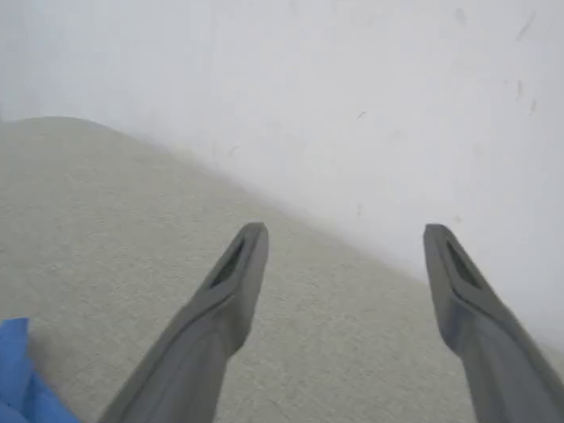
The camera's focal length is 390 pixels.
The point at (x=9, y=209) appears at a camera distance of 42 centimeters.
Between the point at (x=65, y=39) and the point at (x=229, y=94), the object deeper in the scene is the point at (x=65, y=39).
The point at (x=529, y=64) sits 32 centimeters from the camera.
